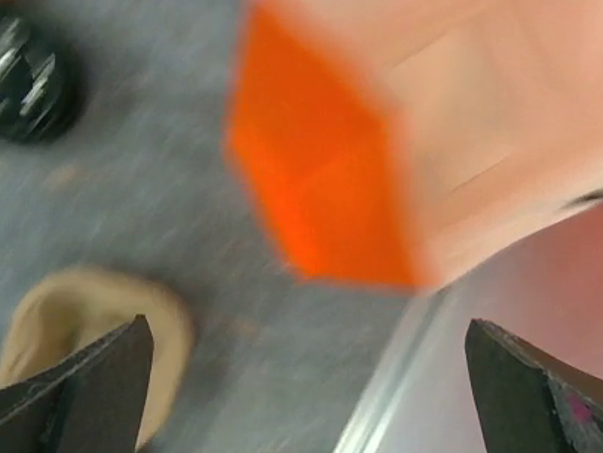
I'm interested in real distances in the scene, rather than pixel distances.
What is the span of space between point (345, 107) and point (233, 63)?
0.918ft

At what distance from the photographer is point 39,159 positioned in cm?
41.1

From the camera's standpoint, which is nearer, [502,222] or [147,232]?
[502,222]

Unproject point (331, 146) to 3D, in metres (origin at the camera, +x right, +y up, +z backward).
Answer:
(0.010, 0.027, -0.196)

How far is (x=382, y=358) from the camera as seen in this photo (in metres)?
0.45

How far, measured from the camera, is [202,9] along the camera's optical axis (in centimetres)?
43.9

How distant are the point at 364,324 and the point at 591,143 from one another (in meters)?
0.27

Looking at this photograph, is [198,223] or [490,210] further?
[198,223]

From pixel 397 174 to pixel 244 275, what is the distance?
269 millimetres

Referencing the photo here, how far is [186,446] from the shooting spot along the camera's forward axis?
416 mm

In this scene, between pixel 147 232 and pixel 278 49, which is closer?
pixel 278 49

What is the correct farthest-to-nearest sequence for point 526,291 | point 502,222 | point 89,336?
point 526,291, point 89,336, point 502,222

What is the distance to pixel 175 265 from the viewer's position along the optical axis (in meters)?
0.42

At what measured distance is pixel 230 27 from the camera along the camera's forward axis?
0.44 m

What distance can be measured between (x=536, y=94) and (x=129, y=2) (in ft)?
1.08

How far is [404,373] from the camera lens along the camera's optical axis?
0.45 m

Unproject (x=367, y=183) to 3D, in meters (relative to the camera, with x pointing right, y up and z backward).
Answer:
(0.021, 0.014, -0.186)

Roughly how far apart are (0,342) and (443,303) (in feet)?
1.08

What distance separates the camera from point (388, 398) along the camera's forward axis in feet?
1.46

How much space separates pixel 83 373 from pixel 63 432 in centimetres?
1.4

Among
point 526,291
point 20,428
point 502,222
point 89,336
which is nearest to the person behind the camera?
point 20,428

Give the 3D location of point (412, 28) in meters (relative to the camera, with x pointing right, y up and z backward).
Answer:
(0.035, 0.063, -0.187)

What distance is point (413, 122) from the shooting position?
0.18 metres
